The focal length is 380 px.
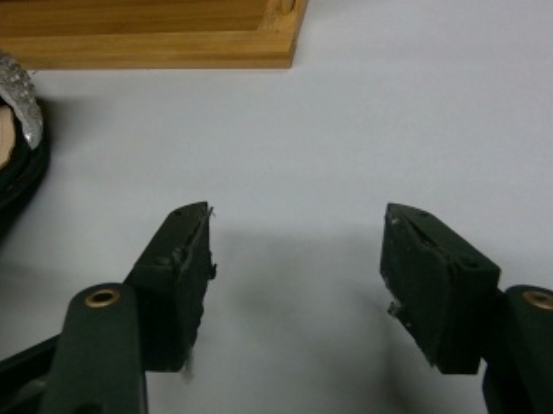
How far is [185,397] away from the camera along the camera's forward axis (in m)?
0.108

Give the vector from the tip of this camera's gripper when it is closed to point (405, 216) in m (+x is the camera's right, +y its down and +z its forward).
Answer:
(0.025, -0.004, -0.024)

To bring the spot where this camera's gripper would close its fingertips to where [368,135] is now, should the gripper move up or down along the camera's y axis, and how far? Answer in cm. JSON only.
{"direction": "up", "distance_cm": 3.6}

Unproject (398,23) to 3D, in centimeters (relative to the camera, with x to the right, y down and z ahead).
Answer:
(6.5, -9.8, 20.1)

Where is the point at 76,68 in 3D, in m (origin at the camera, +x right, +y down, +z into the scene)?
(-0.117, -0.081, 0.214)

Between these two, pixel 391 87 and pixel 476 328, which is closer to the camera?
pixel 476 328

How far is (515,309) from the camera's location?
6.3cm

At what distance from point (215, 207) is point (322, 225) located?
4.2cm

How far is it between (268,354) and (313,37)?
165mm

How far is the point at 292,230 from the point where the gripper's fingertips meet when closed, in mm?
23

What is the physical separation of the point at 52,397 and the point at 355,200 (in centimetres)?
11.3

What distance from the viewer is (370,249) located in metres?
0.128

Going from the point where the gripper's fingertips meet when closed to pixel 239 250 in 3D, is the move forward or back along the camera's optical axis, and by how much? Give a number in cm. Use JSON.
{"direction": "forward", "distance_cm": 2.1}

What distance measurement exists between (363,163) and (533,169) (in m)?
0.060

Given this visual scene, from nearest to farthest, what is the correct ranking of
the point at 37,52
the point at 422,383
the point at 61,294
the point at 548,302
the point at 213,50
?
the point at 548,302 → the point at 422,383 → the point at 61,294 → the point at 213,50 → the point at 37,52

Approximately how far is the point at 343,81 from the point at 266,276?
0.342 feet

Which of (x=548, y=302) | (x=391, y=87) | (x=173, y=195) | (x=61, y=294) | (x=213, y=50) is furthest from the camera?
(x=213, y=50)

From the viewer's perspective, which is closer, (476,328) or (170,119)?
(476,328)

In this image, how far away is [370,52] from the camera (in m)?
0.189

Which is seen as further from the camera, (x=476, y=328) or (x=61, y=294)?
(x=61, y=294)

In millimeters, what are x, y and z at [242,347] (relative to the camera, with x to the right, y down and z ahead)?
(-10, 43, 114)

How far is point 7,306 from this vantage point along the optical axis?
13.1 centimetres

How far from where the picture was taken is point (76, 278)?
0.441 feet

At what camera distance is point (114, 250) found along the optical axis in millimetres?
140

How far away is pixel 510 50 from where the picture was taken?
6.96 inches

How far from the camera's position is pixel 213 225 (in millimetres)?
141

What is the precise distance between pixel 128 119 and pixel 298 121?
3.32 inches
